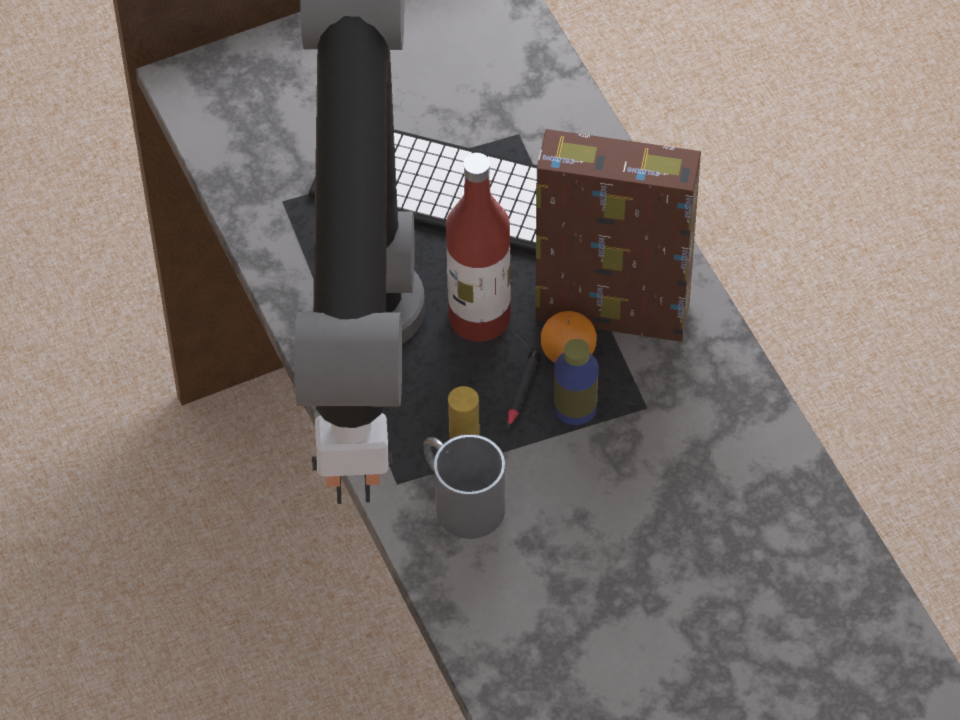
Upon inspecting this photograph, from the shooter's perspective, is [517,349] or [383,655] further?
[383,655]

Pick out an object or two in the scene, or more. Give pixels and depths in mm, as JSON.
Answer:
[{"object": "cylinder", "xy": [463, 412], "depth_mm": 3627}]

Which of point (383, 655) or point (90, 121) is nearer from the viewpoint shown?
point (383, 655)

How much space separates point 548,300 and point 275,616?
0.912 m

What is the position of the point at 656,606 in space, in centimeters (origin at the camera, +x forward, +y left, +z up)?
(356.6, -20.4, -28.4)

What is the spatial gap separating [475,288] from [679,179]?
0.303 metres

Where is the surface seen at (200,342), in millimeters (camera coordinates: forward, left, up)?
(4570, 413, 26)

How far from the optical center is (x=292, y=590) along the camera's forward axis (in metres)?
4.486

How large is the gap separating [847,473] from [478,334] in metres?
1.007

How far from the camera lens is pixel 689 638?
3.541 metres

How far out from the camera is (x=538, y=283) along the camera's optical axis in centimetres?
373.6

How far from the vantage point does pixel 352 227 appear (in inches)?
128.39

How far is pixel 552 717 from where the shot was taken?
3.484 meters

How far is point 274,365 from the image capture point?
184.97 inches

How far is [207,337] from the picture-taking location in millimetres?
4568

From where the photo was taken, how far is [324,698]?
4.384 m

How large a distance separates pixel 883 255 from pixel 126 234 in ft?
3.893

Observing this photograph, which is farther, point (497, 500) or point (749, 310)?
point (749, 310)
